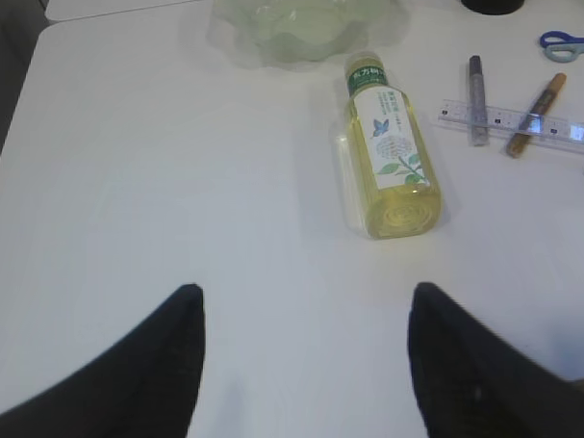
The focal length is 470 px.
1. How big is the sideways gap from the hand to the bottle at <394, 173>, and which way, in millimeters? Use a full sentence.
Seen from the wrist camera, the bottle at <394, 173> is offset from the fingertips by 73mm to the right.
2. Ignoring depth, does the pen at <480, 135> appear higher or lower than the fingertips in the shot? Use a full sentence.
In the shot, the pen at <480, 135> appears higher than the fingertips.
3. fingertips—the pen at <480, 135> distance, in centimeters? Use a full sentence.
The pen at <480, 135> sits 40.0cm from the gripper's fingertips.
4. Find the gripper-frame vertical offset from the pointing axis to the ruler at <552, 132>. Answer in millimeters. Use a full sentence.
The TCP, moving up or down in the tool frame to center on the ruler at <552, 132>, needs to go 39mm down.
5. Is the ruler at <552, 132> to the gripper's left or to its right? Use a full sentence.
Compared with the jaws, the ruler at <552, 132> is off to the right.
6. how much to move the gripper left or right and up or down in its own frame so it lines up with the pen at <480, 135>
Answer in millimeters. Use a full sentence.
Aligning the claw with the pen at <480, 135> in the end effector's frame takes 175mm to the right and 44mm down.
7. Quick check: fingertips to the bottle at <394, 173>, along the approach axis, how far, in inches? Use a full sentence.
Looking down the gripper's axis, the fingertips are behind the bottle at <394, 173> by 10.0in.
